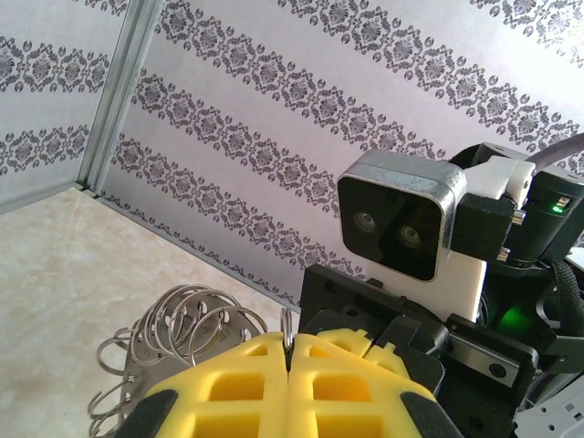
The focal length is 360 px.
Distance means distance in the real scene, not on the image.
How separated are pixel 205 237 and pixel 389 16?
1.708ft

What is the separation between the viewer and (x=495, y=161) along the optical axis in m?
0.140

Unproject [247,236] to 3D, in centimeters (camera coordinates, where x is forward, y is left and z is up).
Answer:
(73.3, 7.8, -3.0)

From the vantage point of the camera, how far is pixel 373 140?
0.629 metres

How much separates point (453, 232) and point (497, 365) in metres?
0.058

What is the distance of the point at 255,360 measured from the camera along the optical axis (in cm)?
7.6

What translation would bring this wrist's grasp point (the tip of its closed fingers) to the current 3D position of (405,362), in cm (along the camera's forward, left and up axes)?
(3.5, -4.2, -1.7)

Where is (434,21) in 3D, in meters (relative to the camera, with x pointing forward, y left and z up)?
(0.554, -0.232, 0.312)

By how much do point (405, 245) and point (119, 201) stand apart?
735 millimetres

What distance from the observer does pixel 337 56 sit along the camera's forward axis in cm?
59.3

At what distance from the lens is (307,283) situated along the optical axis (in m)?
0.180

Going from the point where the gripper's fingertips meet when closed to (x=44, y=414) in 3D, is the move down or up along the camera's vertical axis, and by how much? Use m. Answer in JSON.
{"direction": "down", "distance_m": 0.147}

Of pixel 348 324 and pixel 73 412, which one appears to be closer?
pixel 348 324

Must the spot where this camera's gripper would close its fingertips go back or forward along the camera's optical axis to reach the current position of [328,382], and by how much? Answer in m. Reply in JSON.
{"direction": "back", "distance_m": 0.021}

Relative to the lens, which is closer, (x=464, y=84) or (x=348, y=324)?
(x=348, y=324)

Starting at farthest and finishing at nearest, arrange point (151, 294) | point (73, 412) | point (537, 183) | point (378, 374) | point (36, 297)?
point (151, 294) > point (36, 297) > point (73, 412) > point (537, 183) > point (378, 374)

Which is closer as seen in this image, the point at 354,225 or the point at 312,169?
the point at 354,225

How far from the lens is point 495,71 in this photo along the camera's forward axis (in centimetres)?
56.3

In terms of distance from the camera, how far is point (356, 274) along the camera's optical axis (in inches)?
28.40

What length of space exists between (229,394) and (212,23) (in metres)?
0.661

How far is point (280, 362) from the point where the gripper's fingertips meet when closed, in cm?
2.0

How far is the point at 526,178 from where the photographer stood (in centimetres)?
13.0

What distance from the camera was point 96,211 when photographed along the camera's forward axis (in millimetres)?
631

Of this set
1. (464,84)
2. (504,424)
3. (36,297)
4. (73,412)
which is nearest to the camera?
(504,424)

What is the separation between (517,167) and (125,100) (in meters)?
0.690

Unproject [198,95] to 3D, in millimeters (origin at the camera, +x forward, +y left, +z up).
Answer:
(652, 159, 231)

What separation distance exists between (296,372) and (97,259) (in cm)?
54.3
